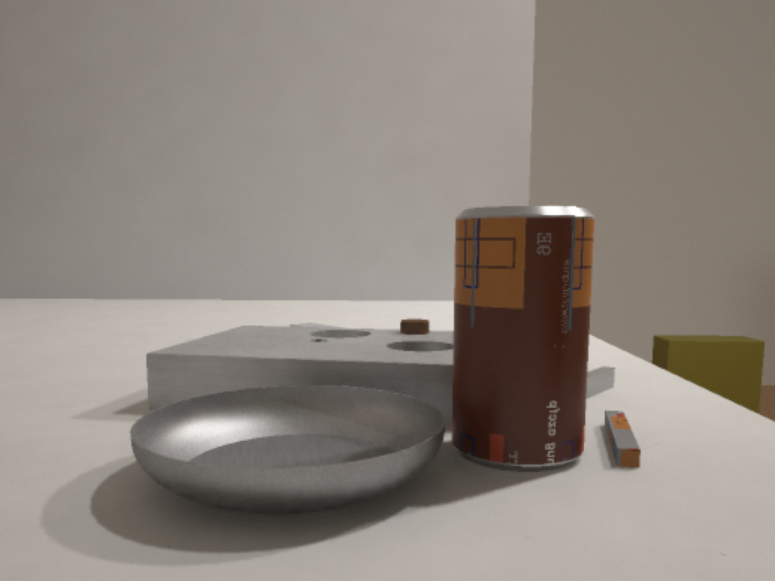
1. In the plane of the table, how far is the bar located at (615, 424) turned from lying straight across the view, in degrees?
~76 degrees.
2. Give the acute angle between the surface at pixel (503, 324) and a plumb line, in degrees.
~0 degrees.
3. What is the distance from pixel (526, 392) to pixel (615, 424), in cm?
~9 centimeters.
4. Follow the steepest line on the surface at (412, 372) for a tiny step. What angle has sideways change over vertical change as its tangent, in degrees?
~0 degrees.
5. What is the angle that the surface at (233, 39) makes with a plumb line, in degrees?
~0 degrees.
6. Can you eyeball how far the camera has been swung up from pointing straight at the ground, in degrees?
~86 degrees.
